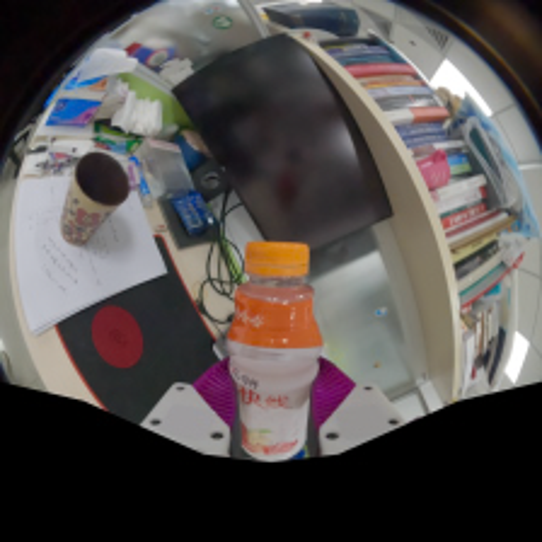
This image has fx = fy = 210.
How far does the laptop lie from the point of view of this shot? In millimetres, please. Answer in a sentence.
Relative to the camera, the laptop sits at a depth of 389 millimeters.

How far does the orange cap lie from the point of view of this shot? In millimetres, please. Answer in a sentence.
Relative to the camera, the orange cap sits at a depth of 103 millimeters.

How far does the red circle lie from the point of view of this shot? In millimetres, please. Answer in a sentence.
Relative to the camera, the red circle sits at a depth of 246 millimeters.

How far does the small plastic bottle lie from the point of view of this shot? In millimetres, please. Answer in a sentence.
Relative to the camera, the small plastic bottle sits at a depth of 95 millimeters.

